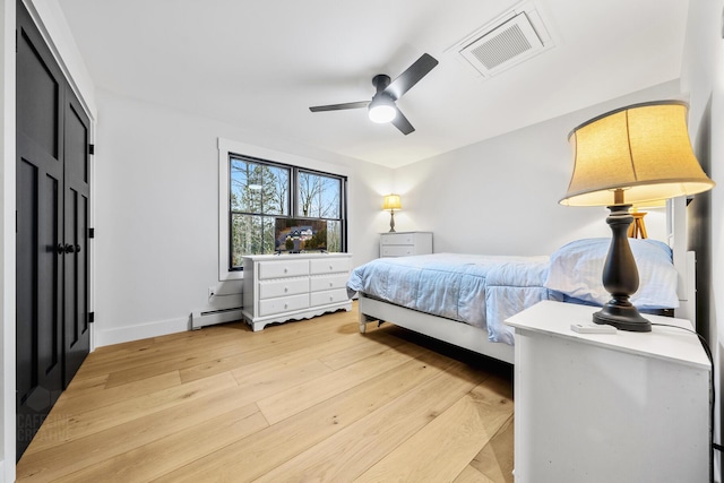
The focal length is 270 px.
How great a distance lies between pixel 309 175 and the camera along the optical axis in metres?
3.72

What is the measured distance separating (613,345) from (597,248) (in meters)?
0.69

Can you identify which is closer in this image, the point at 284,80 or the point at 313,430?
the point at 313,430

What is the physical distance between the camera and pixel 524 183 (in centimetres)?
311

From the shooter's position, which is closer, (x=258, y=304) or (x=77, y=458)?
(x=77, y=458)

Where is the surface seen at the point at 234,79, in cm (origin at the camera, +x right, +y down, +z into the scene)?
(-107, -136, 223)

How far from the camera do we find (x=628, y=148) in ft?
2.50

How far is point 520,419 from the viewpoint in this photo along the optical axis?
0.89 metres

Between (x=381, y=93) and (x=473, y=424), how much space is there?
7.22 ft

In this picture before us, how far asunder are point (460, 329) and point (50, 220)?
2475mm

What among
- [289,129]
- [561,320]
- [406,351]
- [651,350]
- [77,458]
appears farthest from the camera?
[289,129]

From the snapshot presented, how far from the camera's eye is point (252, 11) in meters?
1.58

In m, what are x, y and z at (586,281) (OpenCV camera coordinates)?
(1.01, 0.18, 1.20)

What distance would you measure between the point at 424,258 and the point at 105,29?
9.43 ft

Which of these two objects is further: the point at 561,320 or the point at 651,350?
the point at 561,320

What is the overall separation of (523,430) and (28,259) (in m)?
2.12

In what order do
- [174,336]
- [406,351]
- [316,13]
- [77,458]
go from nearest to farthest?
[77,458] < [316,13] < [406,351] < [174,336]

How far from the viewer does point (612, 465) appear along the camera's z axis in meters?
0.72

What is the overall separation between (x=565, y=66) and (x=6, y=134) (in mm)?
3175

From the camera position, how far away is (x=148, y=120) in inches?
99.7

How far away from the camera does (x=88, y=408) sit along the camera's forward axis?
1405mm

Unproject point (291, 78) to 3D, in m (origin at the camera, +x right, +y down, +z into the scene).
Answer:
(-0.59, -1.36, 2.21)

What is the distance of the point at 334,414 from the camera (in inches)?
53.5
